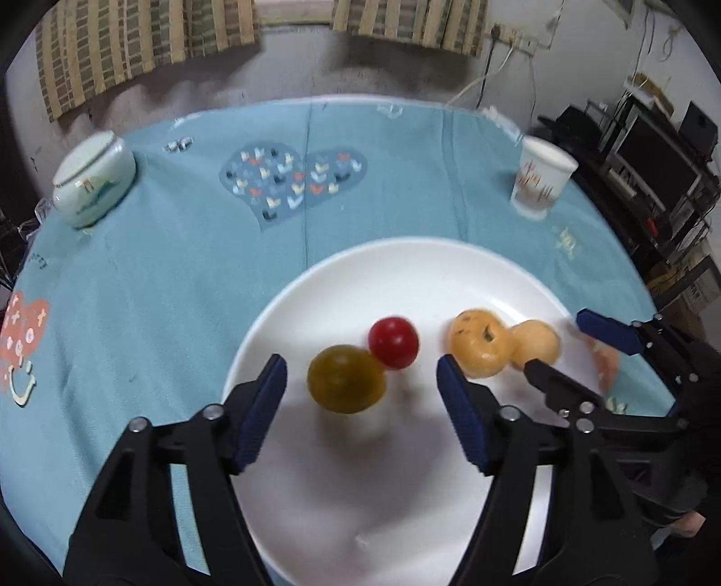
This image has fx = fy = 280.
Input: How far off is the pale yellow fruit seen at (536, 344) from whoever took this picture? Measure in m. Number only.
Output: 0.157
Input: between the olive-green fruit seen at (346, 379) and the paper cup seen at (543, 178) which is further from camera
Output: paper cup
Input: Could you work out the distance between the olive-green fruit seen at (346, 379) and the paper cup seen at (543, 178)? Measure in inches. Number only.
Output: 11.0
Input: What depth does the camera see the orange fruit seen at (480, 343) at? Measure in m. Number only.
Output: 0.153
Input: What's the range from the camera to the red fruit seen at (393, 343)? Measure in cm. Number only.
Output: 15.3
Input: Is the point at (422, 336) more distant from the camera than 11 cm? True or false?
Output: true
